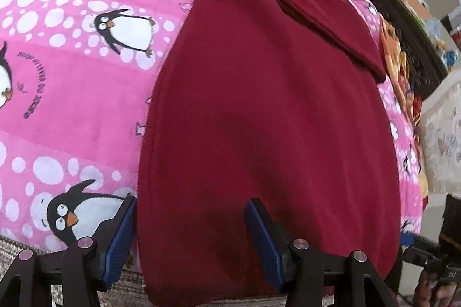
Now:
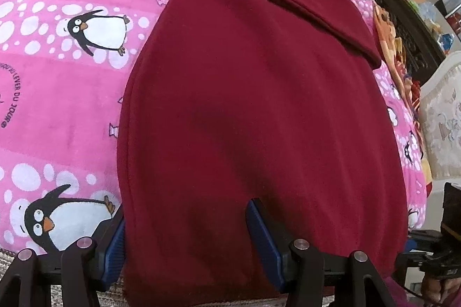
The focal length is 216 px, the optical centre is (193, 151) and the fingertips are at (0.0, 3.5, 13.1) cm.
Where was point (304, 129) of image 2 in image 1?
[314, 137]
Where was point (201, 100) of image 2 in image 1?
[224, 106]
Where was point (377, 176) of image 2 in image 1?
[377, 187]
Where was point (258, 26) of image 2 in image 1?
[277, 38]
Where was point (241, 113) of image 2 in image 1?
[260, 120]
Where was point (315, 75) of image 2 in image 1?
[325, 88]
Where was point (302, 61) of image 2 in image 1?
[315, 74]
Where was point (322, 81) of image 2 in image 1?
[331, 94]
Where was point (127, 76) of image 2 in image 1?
[154, 78]
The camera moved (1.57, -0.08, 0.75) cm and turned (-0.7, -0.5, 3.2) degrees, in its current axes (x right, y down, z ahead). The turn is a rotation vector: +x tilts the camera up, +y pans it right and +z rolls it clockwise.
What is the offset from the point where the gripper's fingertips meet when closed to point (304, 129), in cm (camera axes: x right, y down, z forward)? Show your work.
Match in image 1: (314, 137)
Lens distortion: too large to triangulate
Depth by eye ≈ 15.7 cm
Right of the camera ≈ 9.0 cm
Down from the camera ≈ -1.7 cm
From the fingertips = (right, down, depth) - fingertips = (9.0, -1.7, 15.7) - (0.0, 3.5, 13.1) = (9.0, -5.2, 2.6) cm
Would closing now pinch that exact spot? no
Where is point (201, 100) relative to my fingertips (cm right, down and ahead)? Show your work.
Match in image 1: (224, 106)
Lens distortion: small
Without the rotation = (224, 106) rotated by (0.7, 0.5, -3.2) degrees = (223, 101)
Parallax in x = 223 - 201 = 22 px
Pixels from centre = 223 - 193 = 30 px
Depth = (focal length * move right - pixels from centre * move ahead) / parallax = (216 * 1.57 - 30 * 0.75) / 22 = (339.12 - 22.5) / 22 = 316.62 / 22 = 14.4 cm
Right of the camera = (x - centre x) * depth / focal length = (201 - 193) * 14.4 / 216 = 0.5 cm
Down from the camera = (y - centre y) * depth / focal length = (100 - 151) * 14.4 / 216 = -3.4 cm
From the fingertips = (right, down, depth) - fingertips = (0.5, -3.4, 14.4) - (0.0, 3.5, 13.1) = (0.5, -6.9, 1.3) cm
Would closing now pinch that exact spot? no
